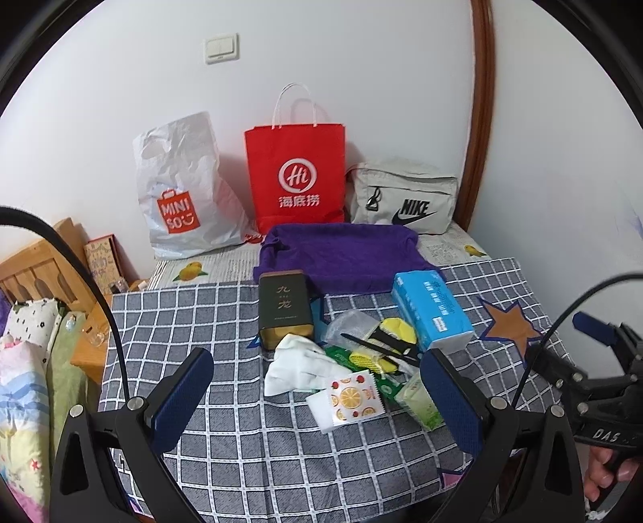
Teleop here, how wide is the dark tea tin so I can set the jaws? 7.7 cm
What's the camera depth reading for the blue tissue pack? 35.8 cm
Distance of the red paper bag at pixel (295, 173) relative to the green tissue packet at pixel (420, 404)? 51.3 cm
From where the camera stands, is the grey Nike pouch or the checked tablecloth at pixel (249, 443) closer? the checked tablecloth
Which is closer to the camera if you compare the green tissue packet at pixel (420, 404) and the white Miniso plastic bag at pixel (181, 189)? the green tissue packet
